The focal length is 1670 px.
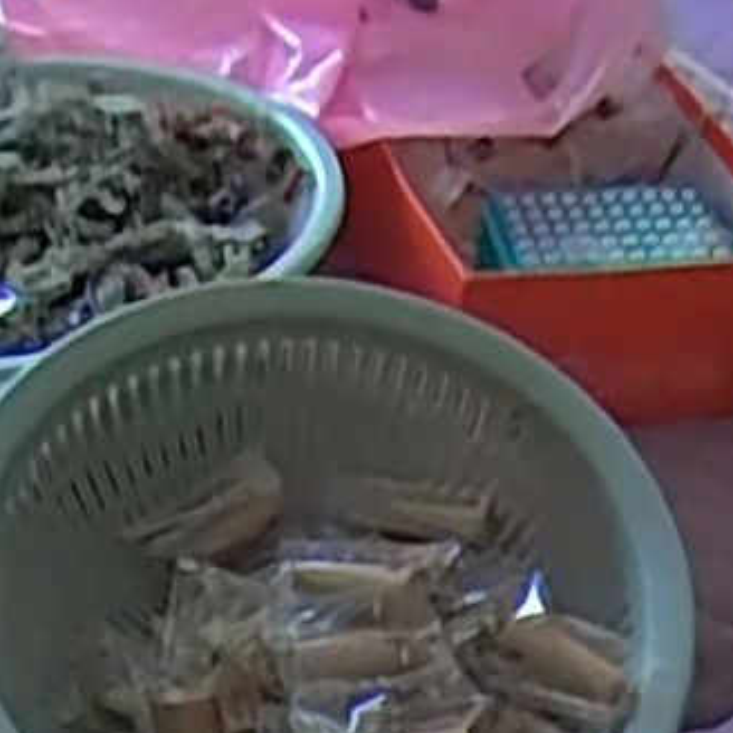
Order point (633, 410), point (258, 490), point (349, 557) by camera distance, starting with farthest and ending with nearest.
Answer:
point (633, 410) > point (258, 490) > point (349, 557)

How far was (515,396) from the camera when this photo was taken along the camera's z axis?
0.705 meters

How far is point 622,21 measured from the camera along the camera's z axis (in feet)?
2.951

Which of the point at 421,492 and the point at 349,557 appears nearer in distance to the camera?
the point at 349,557

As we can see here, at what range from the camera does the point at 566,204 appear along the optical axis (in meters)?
0.889

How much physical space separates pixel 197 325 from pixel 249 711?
0.159 meters

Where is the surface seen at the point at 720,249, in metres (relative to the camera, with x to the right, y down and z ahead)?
(0.180, -0.059, 0.856)

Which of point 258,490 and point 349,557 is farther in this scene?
point 258,490

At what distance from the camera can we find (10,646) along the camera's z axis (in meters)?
0.654

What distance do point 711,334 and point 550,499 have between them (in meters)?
0.165

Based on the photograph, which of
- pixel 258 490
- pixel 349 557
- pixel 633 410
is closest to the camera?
pixel 349 557

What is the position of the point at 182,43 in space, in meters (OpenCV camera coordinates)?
(-0.104, -0.181, 0.984)

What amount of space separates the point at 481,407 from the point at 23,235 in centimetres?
25.4

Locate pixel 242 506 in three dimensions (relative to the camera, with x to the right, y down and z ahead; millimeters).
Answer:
(-54, 61, 726)

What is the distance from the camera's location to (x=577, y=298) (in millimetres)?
800

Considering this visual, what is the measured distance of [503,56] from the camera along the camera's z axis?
0.941m

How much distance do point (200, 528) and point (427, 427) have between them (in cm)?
10.7

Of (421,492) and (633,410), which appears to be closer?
(421,492)

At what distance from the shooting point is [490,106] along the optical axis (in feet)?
3.045

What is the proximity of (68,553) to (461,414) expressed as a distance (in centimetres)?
17.4

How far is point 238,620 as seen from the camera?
64.4 centimetres

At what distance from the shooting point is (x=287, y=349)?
70.8cm

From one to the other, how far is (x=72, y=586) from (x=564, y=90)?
40.4 cm
